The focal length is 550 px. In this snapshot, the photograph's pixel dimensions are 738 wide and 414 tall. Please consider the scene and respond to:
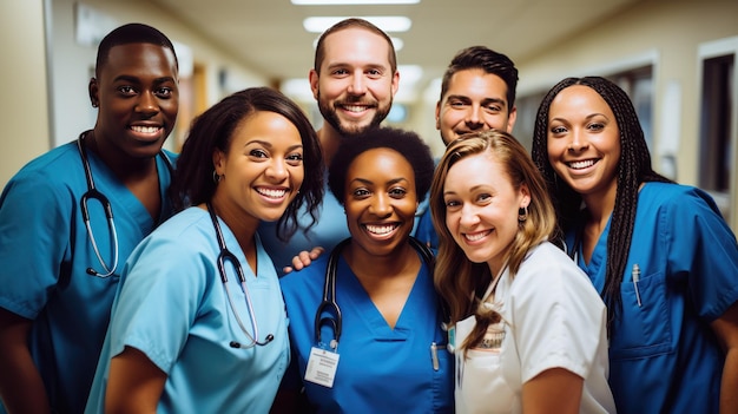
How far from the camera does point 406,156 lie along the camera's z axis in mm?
1268

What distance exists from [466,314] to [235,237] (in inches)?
20.0

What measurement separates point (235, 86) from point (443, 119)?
5.29 m

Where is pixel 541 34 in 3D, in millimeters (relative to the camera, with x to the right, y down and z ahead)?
(1484, -1479, 4738)

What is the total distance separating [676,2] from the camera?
3.35m

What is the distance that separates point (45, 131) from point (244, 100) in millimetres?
1329

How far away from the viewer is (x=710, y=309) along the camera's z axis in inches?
43.9

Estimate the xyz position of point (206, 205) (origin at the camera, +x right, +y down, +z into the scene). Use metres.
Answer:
(-0.34, 0.00, 1.15)

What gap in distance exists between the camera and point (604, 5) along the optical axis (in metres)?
3.85

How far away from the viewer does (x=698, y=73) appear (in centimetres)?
308

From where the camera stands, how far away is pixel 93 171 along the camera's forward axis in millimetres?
1198

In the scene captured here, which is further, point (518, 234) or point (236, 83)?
point (236, 83)

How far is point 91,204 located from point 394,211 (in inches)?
25.1

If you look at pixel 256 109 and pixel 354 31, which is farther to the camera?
pixel 354 31

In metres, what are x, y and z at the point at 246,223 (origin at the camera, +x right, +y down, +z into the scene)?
(-0.26, 0.04, 1.18)

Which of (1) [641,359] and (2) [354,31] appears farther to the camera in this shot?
(2) [354,31]

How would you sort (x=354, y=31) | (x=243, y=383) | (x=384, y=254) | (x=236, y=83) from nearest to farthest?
(x=243, y=383) → (x=384, y=254) → (x=354, y=31) → (x=236, y=83)

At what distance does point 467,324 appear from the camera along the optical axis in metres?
1.09

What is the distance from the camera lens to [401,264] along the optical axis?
1288 mm

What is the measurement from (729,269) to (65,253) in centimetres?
133

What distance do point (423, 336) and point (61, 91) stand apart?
181 cm

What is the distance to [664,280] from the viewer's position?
44.5 inches

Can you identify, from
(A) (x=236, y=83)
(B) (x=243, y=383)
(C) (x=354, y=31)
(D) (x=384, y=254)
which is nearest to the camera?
(B) (x=243, y=383)
